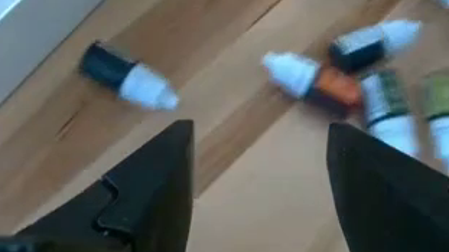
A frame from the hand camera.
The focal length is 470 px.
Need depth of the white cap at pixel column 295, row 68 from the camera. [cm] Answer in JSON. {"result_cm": 22.6}
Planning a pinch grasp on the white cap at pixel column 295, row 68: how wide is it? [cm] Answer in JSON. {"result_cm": 1.8}
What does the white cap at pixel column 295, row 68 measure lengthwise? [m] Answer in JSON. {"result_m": 0.026}
